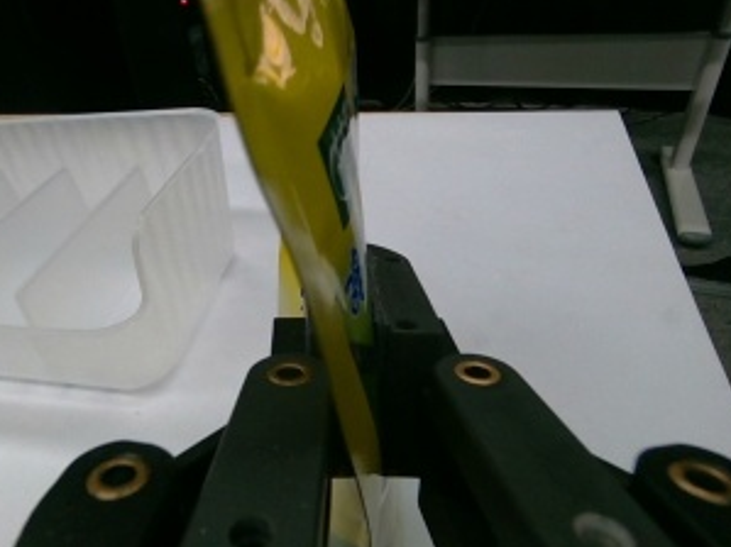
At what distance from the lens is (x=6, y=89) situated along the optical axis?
1.295 m

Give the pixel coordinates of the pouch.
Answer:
(314, 206)

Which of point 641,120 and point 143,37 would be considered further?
point 641,120

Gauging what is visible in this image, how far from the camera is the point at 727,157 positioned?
1711 mm

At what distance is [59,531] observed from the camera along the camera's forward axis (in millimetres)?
48

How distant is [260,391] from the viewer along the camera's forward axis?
69 millimetres

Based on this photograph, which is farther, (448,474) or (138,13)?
(138,13)

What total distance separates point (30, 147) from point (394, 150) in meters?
0.271

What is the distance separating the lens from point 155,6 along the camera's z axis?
1.415 metres

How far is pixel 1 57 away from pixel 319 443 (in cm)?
163.1

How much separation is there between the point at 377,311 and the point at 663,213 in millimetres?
1599

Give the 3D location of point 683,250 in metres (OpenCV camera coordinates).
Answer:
(0.762, -0.057, 1.374)

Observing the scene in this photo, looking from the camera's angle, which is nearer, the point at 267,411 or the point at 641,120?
the point at 267,411

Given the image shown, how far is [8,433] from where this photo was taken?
237mm

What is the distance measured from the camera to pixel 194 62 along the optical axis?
1581 mm

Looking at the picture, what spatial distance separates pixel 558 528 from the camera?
5.0 centimetres

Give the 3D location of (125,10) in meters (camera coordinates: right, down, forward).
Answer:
(-0.641, -0.707, 1.348)

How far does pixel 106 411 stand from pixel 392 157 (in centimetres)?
28.5
